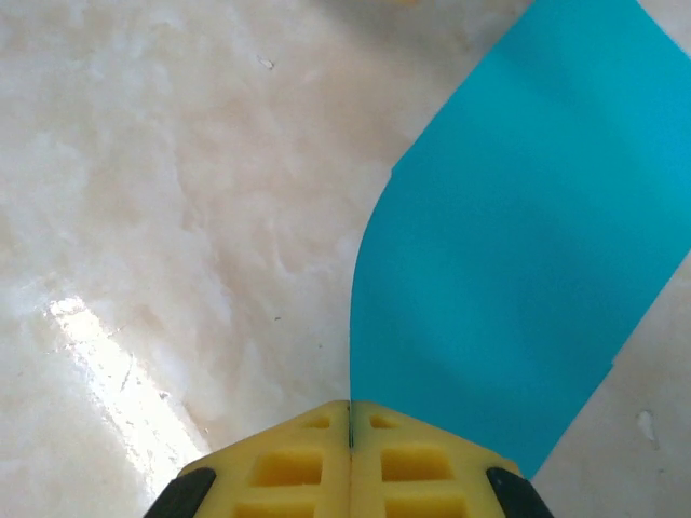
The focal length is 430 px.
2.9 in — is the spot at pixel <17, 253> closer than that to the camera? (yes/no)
no

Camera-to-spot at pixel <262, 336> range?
5 in

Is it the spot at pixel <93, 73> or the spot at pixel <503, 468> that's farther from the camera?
the spot at pixel <93, 73>

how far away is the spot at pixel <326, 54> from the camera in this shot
6 in

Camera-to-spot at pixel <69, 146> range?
6 in

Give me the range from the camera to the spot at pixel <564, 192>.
6 in

